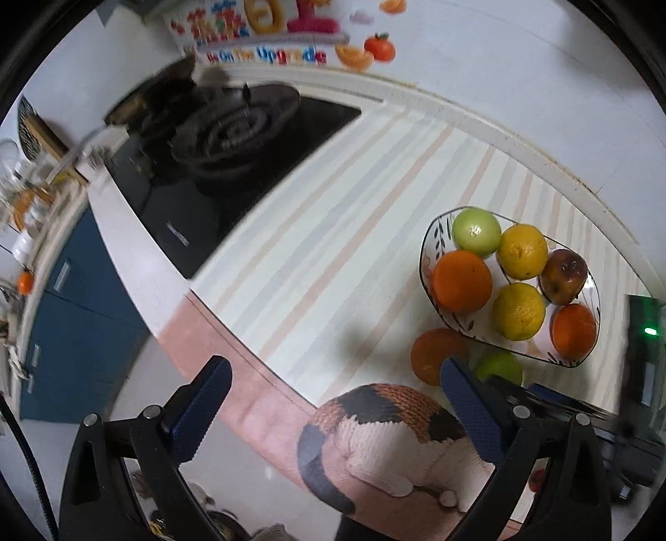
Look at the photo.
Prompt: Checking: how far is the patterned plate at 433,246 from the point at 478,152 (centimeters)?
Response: 23 cm

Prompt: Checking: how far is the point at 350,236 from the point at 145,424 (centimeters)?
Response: 28 cm

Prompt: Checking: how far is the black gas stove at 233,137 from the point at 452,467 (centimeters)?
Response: 57 cm

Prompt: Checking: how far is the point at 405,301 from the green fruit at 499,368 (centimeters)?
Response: 12 cm

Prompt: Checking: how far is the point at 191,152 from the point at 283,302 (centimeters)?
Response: 33 cm

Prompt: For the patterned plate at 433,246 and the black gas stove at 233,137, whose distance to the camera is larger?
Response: The black gas stove

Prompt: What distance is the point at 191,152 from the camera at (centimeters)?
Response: 36 cm

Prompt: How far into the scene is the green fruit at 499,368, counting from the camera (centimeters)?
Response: 19 cm

